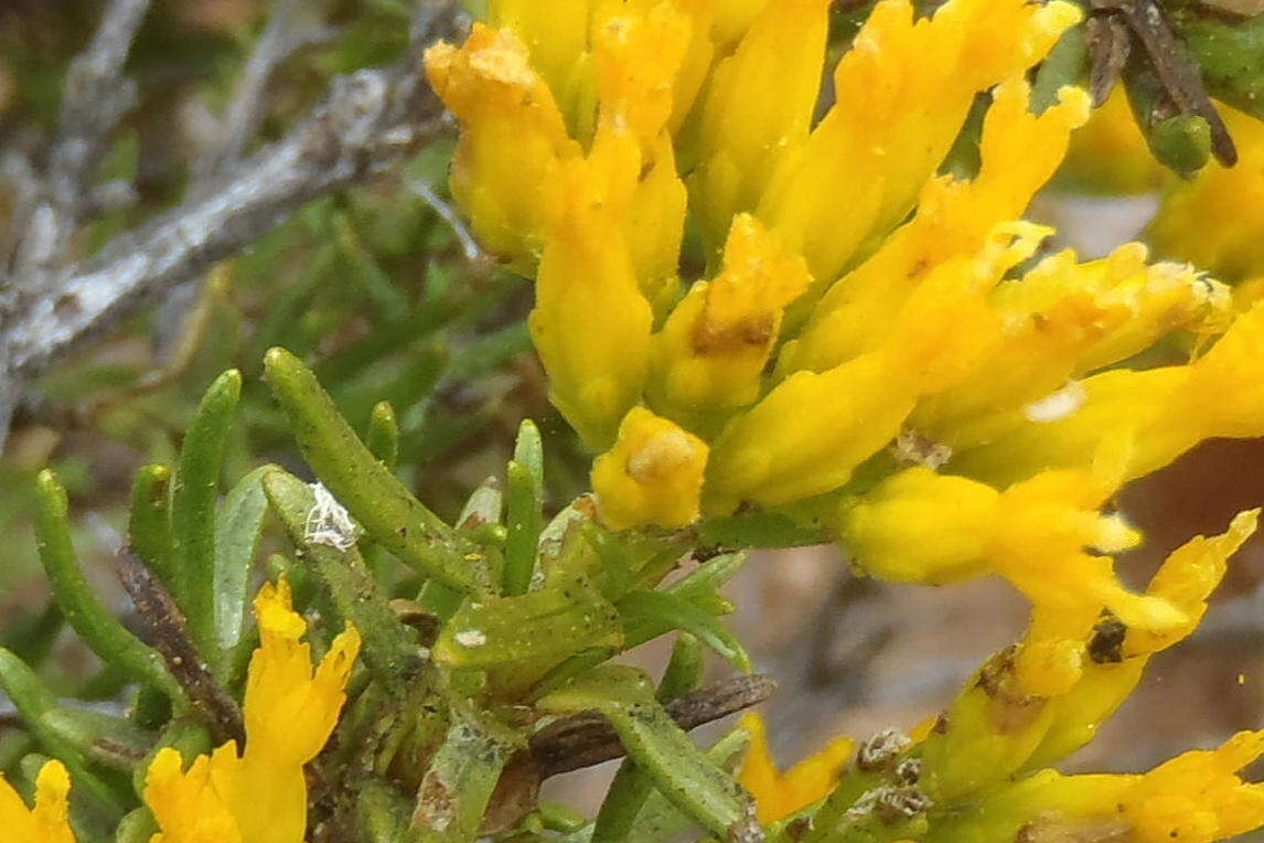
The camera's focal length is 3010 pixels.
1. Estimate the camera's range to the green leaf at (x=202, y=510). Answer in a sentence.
It's 108 millimeters away.
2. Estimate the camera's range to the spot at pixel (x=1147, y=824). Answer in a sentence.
It's 102 millimeters away.
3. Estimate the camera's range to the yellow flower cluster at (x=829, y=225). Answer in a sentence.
It's 99 millimeters away.
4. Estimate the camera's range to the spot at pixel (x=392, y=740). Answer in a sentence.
It's 107 millimeters away.
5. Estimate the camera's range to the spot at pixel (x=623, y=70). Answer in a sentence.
It's 96 millimeters away.
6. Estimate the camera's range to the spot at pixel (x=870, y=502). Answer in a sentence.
It's 98 millimeters away.
